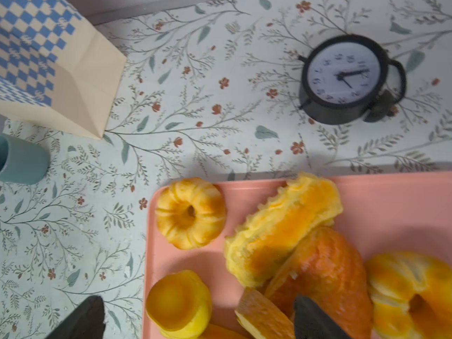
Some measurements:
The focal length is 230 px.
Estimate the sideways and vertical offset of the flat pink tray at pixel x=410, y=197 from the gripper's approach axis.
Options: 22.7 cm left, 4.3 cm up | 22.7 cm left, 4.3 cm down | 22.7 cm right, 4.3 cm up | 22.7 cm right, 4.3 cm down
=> 22.7 cm right, 4.3 cm down
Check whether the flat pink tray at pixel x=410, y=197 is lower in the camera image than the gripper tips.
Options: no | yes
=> no
